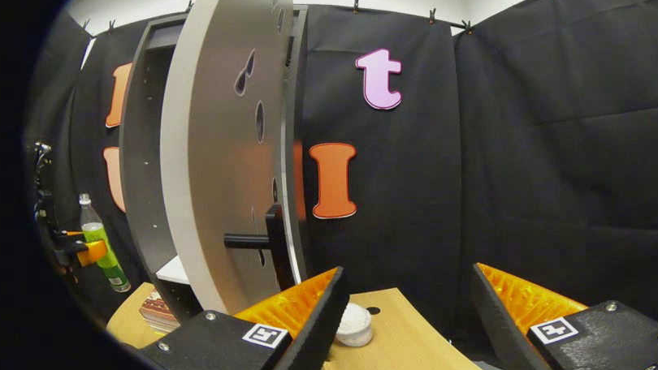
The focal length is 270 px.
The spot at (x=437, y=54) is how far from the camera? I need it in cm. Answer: 40.7 cm
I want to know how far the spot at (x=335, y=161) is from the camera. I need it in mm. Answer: 410 mm
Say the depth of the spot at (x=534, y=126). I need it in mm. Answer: 284 mm
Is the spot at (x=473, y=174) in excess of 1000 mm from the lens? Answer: no
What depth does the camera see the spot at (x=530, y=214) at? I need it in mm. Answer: 308 mm
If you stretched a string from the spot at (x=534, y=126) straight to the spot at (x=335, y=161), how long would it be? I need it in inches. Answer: 12.5 in
